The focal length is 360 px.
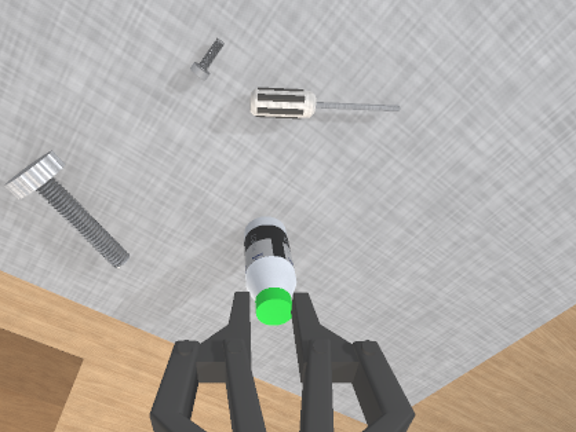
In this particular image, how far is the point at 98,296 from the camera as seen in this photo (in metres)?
0.397

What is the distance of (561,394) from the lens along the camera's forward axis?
1.956m

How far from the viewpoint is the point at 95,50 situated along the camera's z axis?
0.868 feet

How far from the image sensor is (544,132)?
36.3cm

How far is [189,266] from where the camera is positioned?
0.391 meters

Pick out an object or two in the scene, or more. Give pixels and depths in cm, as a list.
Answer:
- bottle (269, 270): 30.4 cm
- bolt (207, 61): 27.3 cm
- screwdriver (299, 103): 29.1 cm

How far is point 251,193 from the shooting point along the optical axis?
35.3cm

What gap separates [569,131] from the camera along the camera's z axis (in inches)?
14.40

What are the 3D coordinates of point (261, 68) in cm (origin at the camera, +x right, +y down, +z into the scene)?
(-2.7, -12.1, 29.2)

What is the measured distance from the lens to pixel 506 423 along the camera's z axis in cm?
205.9
